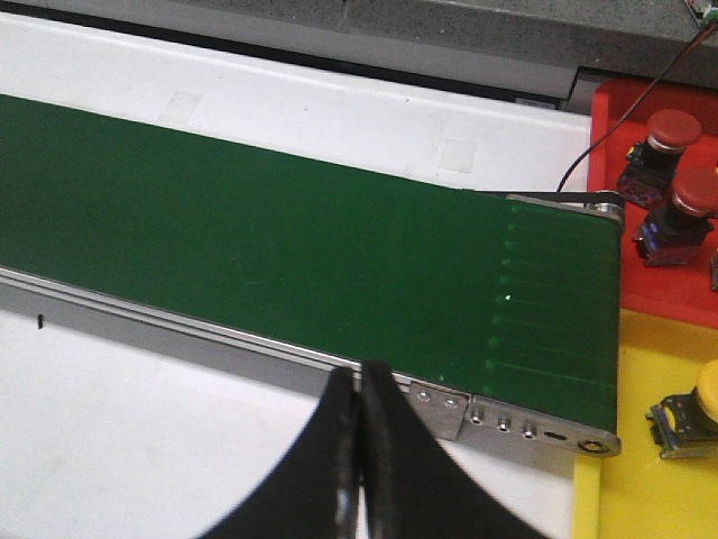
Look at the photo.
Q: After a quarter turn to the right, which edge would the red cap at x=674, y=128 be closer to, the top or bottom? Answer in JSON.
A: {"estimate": "bottom"}
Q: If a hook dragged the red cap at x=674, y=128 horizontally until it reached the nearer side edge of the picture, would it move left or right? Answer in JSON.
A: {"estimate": "right"}
